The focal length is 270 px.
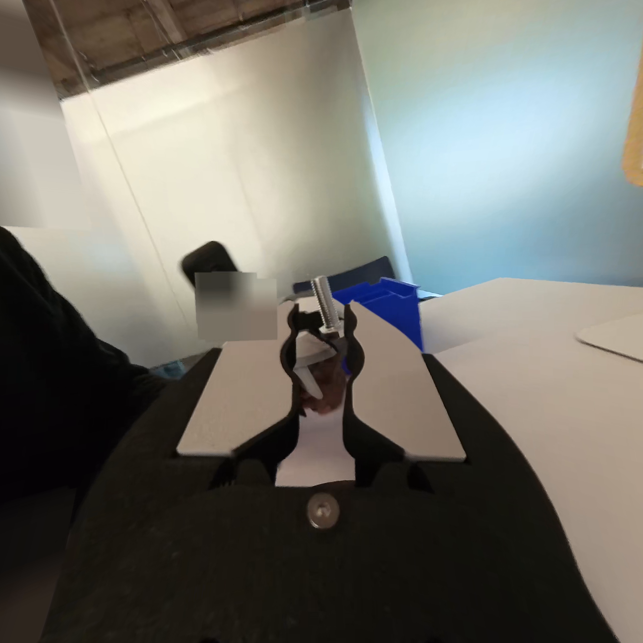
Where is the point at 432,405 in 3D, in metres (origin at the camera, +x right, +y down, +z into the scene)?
(0.030, 0.023, 0.073)

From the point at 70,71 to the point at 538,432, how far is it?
3.761 meters

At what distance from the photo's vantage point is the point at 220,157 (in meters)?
1.281

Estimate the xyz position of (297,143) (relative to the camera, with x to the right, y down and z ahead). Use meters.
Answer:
(-0.116, -0.849, 1.287)

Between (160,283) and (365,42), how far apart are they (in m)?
1.394

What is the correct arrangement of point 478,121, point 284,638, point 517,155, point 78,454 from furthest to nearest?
point 478,121 > point 517,155 > point 78,454 > point 284,638

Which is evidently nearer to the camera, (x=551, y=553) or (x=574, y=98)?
(x=551, y=553)

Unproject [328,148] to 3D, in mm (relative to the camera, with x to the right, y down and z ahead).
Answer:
(35, -836, 1301)

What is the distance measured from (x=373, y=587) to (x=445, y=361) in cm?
34.7

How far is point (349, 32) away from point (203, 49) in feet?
6.672

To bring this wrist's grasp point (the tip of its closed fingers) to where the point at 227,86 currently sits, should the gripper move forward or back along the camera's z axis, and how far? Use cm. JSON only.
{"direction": "forward", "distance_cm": 107.8}

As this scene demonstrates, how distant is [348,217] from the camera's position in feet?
4.511

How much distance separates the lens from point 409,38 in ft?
2.632

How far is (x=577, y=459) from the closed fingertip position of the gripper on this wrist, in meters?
0.200

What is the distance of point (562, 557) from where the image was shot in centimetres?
4.7

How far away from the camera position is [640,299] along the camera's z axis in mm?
356

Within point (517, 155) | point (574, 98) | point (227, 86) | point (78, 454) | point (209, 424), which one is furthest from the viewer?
point (227, 86)

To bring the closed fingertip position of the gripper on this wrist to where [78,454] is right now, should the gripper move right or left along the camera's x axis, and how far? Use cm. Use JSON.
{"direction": "left", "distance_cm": 26.5}

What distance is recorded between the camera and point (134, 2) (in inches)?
84.70

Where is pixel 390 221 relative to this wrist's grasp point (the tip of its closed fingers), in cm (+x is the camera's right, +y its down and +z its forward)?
(34.8, -49.2, 121.9)

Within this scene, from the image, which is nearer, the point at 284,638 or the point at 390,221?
the point at 284,638

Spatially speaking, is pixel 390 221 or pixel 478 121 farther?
pixel 390 221

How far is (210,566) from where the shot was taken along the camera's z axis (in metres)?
0.042

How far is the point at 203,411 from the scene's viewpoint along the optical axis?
70 mm

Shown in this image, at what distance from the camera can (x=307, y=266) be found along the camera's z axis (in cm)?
141.4

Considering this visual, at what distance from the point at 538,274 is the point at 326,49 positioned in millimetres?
1352

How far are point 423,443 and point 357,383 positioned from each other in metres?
0.023
